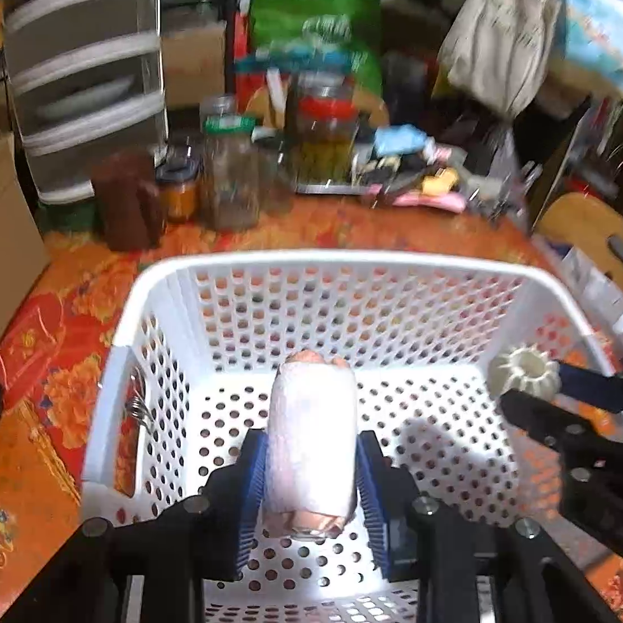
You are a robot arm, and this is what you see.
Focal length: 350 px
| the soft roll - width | 3.0cm. |
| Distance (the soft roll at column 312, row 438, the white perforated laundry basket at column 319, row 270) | 13.3cm. |
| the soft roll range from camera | 11.3cm. |
